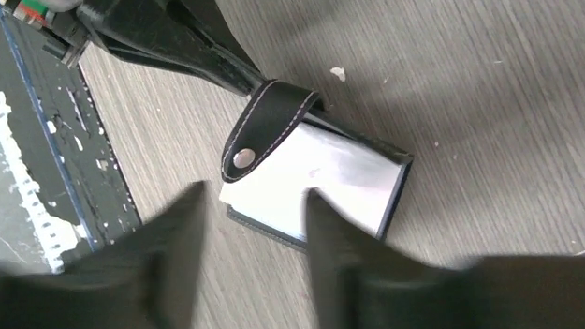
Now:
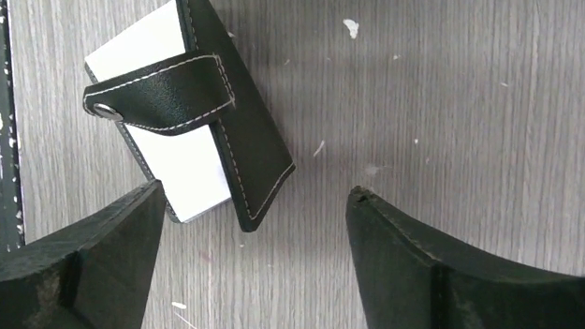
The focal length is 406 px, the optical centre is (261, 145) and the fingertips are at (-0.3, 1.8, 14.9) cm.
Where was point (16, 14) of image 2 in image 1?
[122, 160]
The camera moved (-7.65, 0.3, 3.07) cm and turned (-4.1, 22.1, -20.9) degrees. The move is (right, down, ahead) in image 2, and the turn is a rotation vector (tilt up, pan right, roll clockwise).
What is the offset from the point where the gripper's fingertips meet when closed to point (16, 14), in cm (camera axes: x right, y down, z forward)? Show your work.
Match in image 1: (122, 160)
Lens distortion: small
Corrected for the turn = (122, 160) rotated by (4.1, -22.1, 20.9) degrees = (-78, 34)
Parallax in x = -78 - 16 = -94 px
Pixels from centre = -78 - 261 = -339 px
Depth = (focal length * move right - pixels from centre * move ahead) / parallax = (406 * (-7.65) - (-339) * 3.07) / (-94) = (-3105.9 - (-1040.73)) / (-94) = -2065.17 / (-94) = 22.0 cm
Right of the camera: about -13.5 cm
Down from the camera: about -7.2 cm
From the fingertips = (right, down, depth) - fingertips = (-13.5, -7.2, 22.0) - (-0.3, 1.8, 14.9) = (-13.2, -9.0, 7.1) cm
Between the fingers? no
